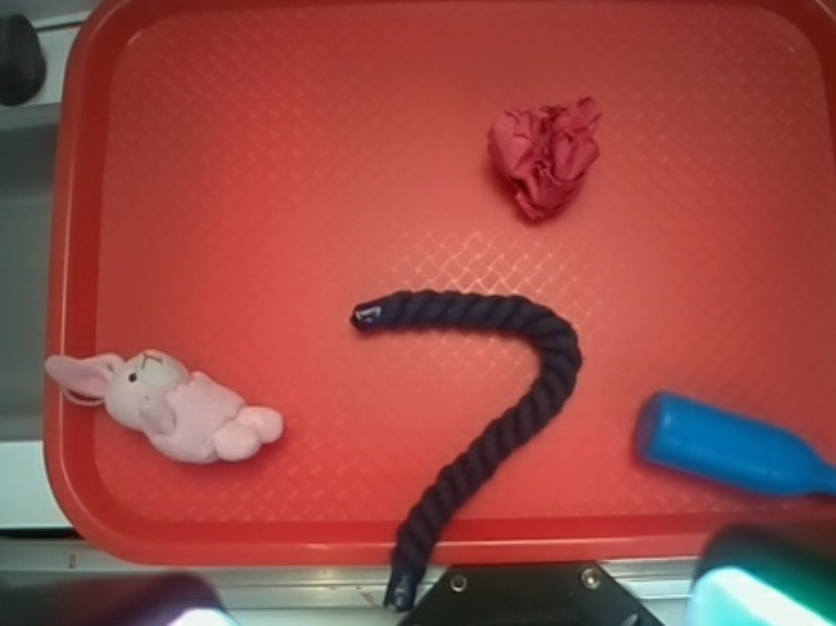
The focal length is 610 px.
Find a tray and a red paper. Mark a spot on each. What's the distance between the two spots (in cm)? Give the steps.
Tray: at (287, 116), depth ≈ 29.9 cm
Red paper: at (546, 155), depth ≈ 28.2 cm
Offset in the image plane ≈ 13.1 cm
Depth offset = 29.9 - 28.2 = 1.7 cm
Total distance = √(offset in the image plane² + depth offset²) = √(13.1² + 1.7²) = 13.2 cm
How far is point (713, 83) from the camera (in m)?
0.307
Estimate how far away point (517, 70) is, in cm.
30.4
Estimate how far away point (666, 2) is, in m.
0.309
